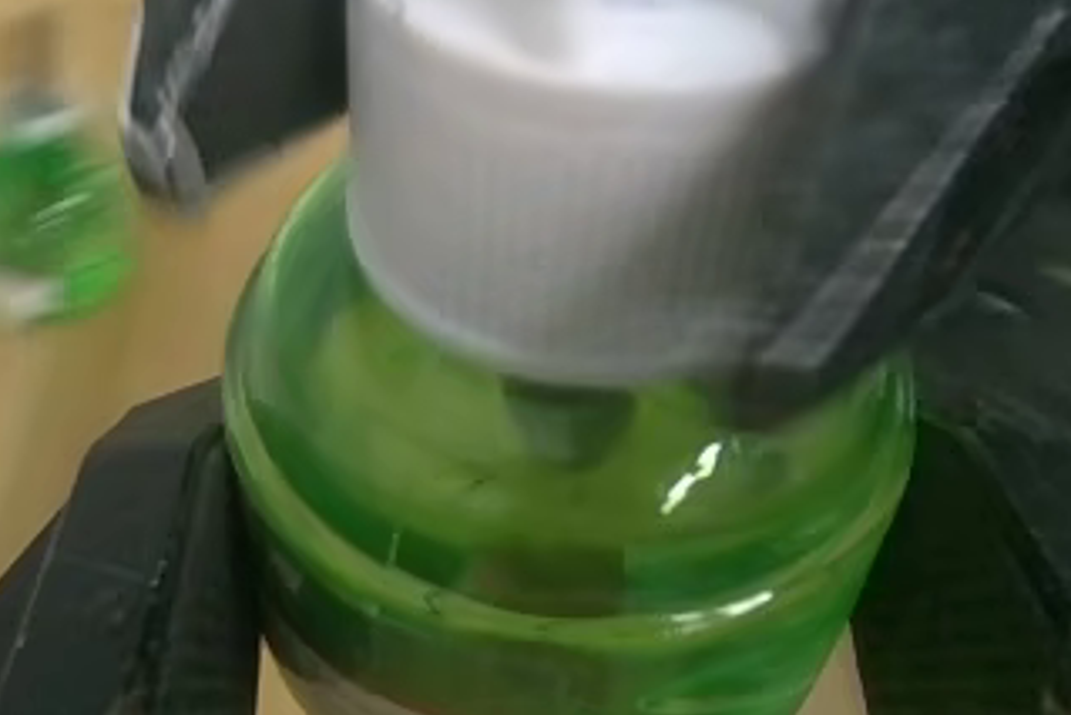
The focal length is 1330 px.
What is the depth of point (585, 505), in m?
0.07
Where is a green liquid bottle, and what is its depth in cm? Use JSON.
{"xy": [548, 602], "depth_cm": 6.7}
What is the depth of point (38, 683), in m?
0.06
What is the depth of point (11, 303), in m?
0.34
